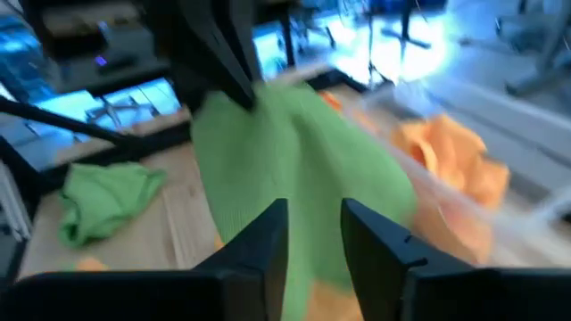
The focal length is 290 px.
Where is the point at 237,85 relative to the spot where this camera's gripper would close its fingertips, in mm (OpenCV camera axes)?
(-42, -64, 63)

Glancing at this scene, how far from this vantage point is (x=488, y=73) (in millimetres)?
2447

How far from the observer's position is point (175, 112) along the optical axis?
75.3cm

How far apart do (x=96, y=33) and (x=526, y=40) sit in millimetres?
3632

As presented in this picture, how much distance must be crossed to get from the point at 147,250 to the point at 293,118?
0.39 meters

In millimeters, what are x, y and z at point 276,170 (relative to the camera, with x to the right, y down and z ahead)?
(-9, 6, 169)

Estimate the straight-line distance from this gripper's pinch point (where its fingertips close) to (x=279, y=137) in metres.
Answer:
0.07

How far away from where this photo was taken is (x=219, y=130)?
0.612ft

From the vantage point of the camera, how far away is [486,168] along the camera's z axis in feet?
1.21

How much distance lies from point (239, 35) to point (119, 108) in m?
2.74

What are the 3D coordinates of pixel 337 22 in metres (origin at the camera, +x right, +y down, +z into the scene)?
(0.600, -1.798, 3.737)

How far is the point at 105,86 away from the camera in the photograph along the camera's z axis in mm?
868

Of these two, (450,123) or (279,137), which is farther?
(450,123)

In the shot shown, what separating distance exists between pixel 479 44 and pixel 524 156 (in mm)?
3235

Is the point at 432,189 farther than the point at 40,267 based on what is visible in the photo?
No

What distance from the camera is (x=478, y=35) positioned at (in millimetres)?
3065

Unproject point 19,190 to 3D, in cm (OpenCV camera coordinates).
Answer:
(-51.1, 5.5, 53.8)

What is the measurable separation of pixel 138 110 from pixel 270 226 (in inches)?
106.47

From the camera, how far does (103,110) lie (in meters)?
2.50

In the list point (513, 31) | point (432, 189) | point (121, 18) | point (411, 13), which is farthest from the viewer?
point (411, 13)

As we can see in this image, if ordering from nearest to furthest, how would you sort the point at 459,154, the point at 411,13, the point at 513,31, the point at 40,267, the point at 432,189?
the point at 432,189 < the point at 459,154 < the point at 40,267 < the point at 513,31 < the point at 411,13

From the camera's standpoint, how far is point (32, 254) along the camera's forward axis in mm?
469

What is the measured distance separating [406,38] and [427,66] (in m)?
0.72

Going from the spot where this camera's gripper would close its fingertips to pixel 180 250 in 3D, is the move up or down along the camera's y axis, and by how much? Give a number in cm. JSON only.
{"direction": "down", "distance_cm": 11.7}

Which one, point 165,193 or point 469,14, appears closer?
point 165,193

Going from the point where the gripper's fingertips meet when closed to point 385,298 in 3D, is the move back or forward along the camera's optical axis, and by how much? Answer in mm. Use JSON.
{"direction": "back", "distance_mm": 41}

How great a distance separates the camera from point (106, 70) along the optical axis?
2.934ft
